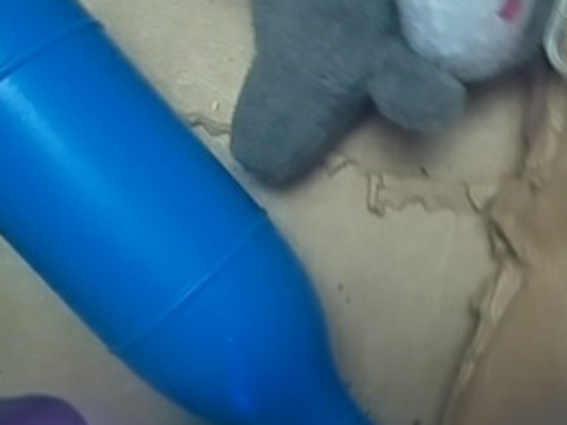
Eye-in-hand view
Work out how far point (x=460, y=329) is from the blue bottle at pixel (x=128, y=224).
about 6.7 centimeters
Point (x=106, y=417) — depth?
about 14.0 centimeters
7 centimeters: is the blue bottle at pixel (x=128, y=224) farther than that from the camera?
yes
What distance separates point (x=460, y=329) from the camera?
about 13.8 centimeters
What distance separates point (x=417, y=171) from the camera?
about 13.8 centimeters
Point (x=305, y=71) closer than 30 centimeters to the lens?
yes
